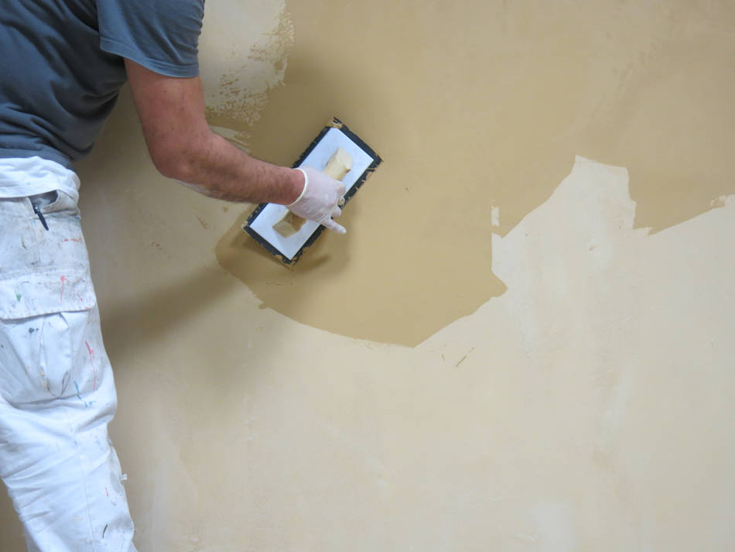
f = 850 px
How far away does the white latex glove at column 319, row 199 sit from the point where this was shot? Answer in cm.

In this image, the depth of the white latex glove at column 319, row 199 is roughly 151.9 cm.

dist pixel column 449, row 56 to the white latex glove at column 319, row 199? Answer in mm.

Pixel column 449, row 56 and the white latex glove at column 319, row 199 are 389 mm apart.

